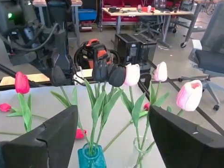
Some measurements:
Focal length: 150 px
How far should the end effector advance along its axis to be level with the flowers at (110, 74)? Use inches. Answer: ~7.4 in
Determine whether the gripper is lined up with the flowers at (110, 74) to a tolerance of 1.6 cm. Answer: Nope
